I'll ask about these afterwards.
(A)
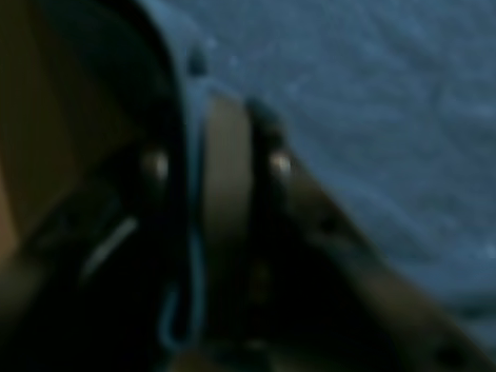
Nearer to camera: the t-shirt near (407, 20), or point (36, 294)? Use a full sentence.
Of the t-shirt near (407, 20) and point (36, 294), the lower depth value goes to point (36, 294).

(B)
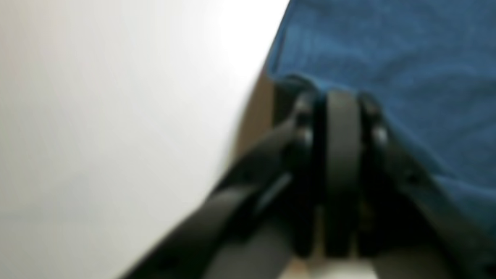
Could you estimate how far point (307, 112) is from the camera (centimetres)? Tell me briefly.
The camera's distance to point (307, 112) comes out to 10.8cm.

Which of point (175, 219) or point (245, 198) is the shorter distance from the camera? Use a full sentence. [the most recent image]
Checking point (175, 219) against point (245, 198), the one with less depth is point (245, 198).

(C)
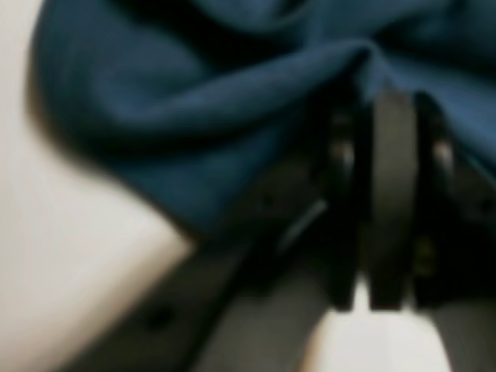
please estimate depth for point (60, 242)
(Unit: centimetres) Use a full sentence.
Seen from the camera, point (60, 242) lies at a depth of 12.7cm.

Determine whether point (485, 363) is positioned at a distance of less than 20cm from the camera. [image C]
Yes.

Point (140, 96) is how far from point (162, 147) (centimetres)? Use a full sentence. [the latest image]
In the real scene, point (162, 147) and point (140, 96) are separated by 1.2cm, point to point.

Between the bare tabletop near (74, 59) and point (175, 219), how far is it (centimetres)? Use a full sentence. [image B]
Measured point to point, point (175, 219) and the bare tabletop near (74, 59) are 8.8cm apart.

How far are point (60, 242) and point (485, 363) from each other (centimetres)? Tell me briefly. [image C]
Between point (60, 242) and point (485, 363), the distance is 9.3cm.

